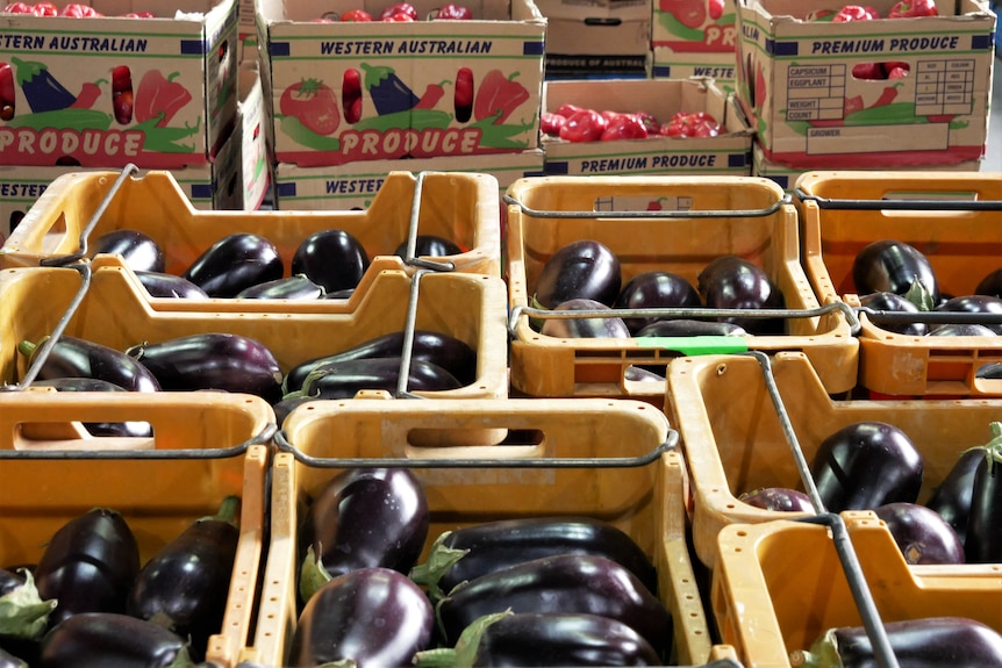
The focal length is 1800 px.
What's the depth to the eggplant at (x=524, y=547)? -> 1.39 metres.
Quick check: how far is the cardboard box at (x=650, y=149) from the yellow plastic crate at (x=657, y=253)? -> 0.60 metres.
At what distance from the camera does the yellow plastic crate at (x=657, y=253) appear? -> 2.00 metres.
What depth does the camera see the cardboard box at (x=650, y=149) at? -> 2.58 metres.
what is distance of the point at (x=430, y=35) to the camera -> 2.45 metres.
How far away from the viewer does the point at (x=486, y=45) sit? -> 2.45 metres.
